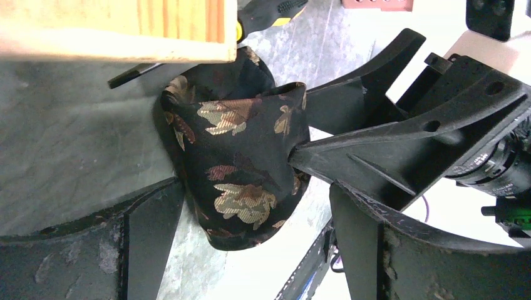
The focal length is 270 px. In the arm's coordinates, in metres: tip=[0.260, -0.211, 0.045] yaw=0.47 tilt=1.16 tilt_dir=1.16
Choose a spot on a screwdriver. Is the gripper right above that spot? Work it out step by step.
Screwdriver: at (264, 14)
Going straight down, the gripper lands at: (253, 183)
Gap right in the image ≈ 0.038 m
Gap up in the image ≈ 0.094 m
Image right, in the arm's axes = (cos(yaw), sin(yaw)) = (cos(0.47), sin(0.47)) = (0.892, 0.453)
Image up, in the arm's axes = (-sin(yaw), cos(yaw)) = (-0.453, 0.892)
Move = gap right * image right + gap up * image up = 0.038 * (0.892, 0.453) + 0.094 * (-0.453, 0.892) = (-0.009, 0.101) m
Target = tip + move = (0.260, -0.211) + (-0.009, 0.101) = (0.251, -0.110) m
Distance to move = sqrt((-0.009)^2 + 0.101^2) = 0.101 m
Lined up (within 0.02 m)? 0.101 >= 0.02, so no
